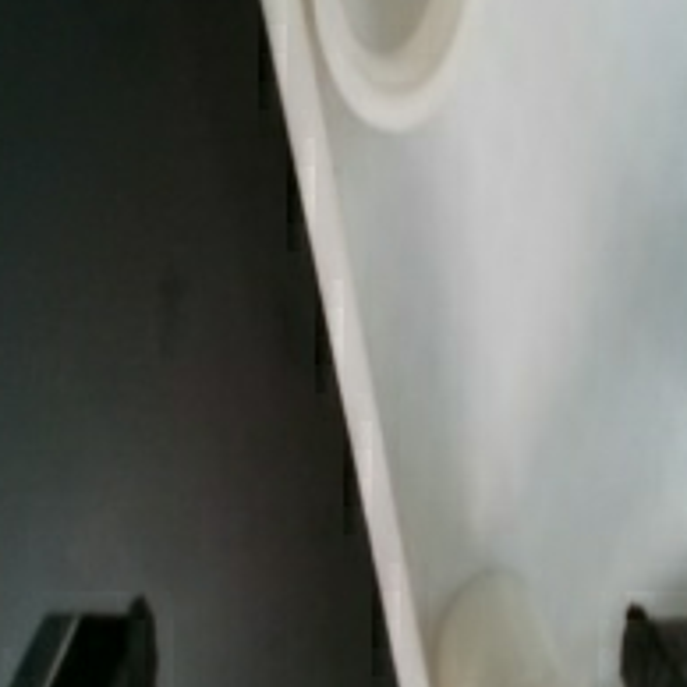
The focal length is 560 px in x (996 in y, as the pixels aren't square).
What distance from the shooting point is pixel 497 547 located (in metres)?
0.161

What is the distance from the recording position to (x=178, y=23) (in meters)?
0.133

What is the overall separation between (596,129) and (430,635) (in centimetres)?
9.1

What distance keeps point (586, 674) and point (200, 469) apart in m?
0.122

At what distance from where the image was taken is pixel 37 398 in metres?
0.151

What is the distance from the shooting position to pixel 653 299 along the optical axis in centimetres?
14.8

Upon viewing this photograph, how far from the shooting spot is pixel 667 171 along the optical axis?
5.57 inches

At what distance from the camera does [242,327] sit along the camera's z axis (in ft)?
0.489

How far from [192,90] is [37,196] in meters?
0.042

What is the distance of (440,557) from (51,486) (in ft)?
0.360

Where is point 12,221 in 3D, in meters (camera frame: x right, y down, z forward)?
(-0.082, -0.017, 0.141)

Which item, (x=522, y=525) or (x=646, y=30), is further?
(x=522, y=525)

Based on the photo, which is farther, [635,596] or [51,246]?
[635,596]

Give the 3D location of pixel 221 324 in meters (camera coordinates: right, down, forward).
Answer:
(-0.032, -0.003, 0.149)

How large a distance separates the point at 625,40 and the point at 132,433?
13.8 cm

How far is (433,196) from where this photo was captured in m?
0.140

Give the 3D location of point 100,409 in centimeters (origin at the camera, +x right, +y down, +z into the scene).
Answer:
(-6.5, 1.0, 15.2)

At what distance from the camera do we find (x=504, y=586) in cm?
16.0

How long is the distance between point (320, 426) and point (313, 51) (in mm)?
57

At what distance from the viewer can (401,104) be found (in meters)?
0.110
